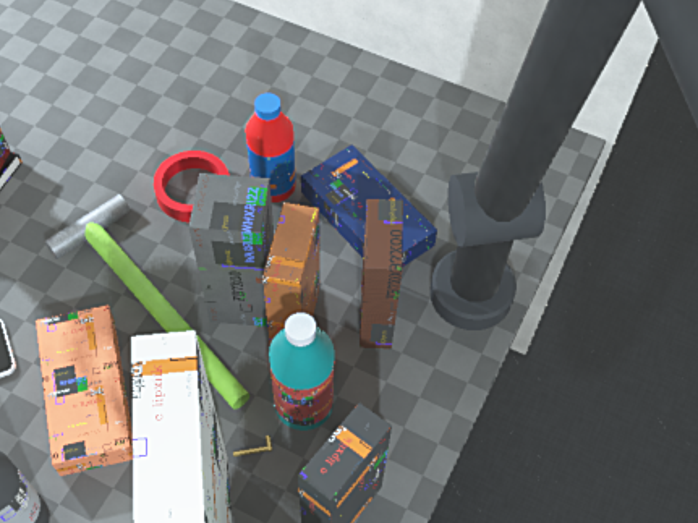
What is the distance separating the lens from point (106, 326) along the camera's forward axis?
107.5 cm

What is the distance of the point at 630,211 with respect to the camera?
201.0 cm

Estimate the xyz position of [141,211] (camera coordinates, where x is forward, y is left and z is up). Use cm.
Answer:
(120.8, 26.7, 6.5)

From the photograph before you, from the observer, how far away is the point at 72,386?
103.4 cm

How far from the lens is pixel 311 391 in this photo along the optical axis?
0.96 meters

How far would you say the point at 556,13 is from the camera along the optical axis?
671 millimetres

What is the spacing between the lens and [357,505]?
95.7 centimetres

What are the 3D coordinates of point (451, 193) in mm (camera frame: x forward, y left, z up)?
(1005, -108, 72)

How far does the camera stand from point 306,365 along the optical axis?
36.76 inches

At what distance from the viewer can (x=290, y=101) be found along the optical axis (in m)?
1.31

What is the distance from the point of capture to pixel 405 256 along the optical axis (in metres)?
1.15

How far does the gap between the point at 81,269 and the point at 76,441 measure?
0.809 feet

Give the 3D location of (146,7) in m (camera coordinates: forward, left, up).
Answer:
(1.403, 0.300, 0.376)
